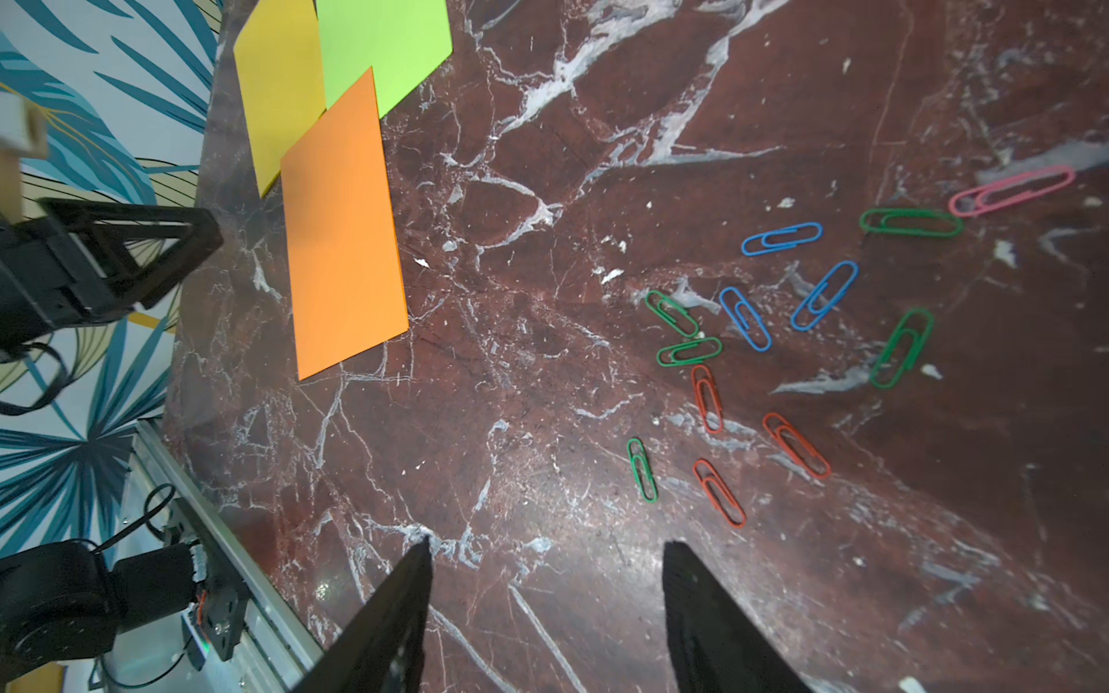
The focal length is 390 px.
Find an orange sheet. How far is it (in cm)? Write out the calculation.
Position in the image: (344, 256)
Opposite edges: (324, 113), (354, 355)
Apparent span = √((354 − 324)² + (355 − 113)²) = 244 px
Physical span ≈ 21.2 cm
Depth = focal length × physical span / apparent span = 390 × 21.2 / 244 = 33.9 cm
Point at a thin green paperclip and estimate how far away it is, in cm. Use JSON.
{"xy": [903, 330], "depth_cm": 13.7}
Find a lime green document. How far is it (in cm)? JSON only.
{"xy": [390, 37], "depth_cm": 30.6}
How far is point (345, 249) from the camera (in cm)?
32.6
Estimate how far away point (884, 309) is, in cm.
14.1
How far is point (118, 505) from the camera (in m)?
0.60
